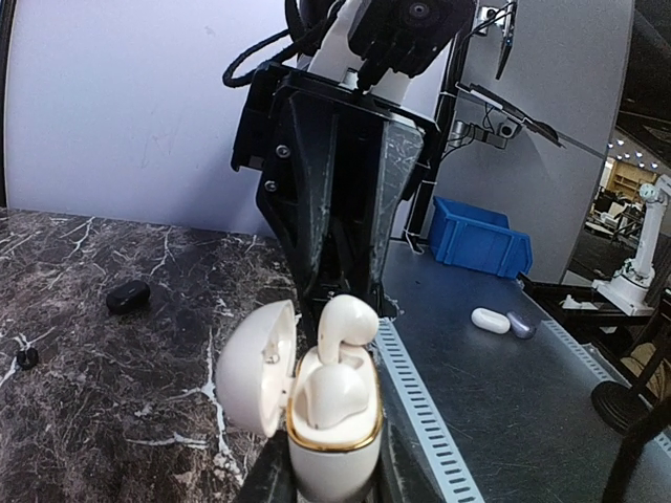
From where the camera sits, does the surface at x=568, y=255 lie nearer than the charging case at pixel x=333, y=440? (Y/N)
N
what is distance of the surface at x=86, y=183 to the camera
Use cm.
Approx. 66.5 cm
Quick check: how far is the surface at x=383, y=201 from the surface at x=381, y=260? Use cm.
Approx. 2.3 cm
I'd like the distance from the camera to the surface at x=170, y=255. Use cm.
Approx. 55.5 cm
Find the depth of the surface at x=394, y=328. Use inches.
Approx. 19.3 in
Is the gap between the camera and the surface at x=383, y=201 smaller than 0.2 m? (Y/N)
Y
